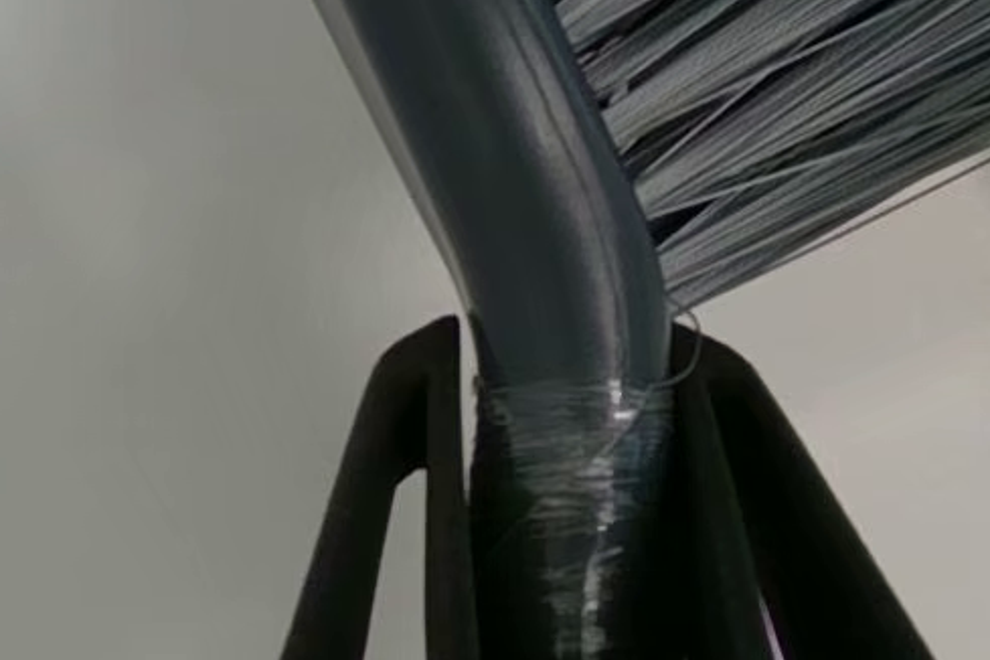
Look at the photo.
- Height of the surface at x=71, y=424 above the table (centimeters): 0
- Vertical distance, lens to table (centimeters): 24
